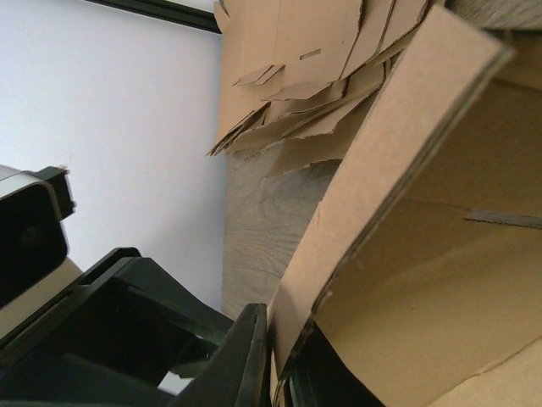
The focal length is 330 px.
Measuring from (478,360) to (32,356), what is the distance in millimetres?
196

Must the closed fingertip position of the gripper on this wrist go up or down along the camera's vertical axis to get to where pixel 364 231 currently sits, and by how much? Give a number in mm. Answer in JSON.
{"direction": "up", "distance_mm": 29}

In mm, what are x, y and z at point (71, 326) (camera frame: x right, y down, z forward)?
(-82, 51, 136)

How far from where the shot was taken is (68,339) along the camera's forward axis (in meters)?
0.135

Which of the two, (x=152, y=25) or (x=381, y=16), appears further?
(x=152, y=25)

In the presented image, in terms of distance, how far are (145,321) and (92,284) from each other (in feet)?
0.101

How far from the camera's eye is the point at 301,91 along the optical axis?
1.086ft

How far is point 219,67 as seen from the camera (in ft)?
2.537

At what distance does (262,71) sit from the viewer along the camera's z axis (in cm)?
45.5

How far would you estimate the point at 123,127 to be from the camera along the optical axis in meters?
0.680

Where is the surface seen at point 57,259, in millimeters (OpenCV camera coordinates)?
(-90, 24, 139)

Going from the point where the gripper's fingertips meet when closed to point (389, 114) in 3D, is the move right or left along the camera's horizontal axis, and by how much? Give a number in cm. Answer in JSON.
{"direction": "right", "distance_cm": 2.0}

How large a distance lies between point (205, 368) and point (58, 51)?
782 millimetres

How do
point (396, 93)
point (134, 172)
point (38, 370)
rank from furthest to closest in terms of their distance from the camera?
point (134, 172) → point (38, 370) → point (396, 93)

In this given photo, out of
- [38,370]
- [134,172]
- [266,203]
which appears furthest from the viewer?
[134,172]

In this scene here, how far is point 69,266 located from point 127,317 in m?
0.037

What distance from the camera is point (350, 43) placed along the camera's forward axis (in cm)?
27.3

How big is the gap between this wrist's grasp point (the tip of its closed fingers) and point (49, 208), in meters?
0.098

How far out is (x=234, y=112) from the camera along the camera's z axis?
0.603 metres

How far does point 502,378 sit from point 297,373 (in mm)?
155

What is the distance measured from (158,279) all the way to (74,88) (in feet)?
2.141

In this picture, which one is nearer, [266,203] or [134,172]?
[266,203]

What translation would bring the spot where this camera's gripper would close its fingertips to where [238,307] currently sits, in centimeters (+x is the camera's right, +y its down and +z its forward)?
(-5.4, 14.2, 46.6)

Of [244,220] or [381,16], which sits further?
[244,220]

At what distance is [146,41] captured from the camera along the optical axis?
28.04 inches

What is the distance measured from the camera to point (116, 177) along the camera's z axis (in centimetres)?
66.7

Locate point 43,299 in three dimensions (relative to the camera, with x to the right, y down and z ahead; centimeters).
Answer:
(-10.0, 4.3, 14.5)
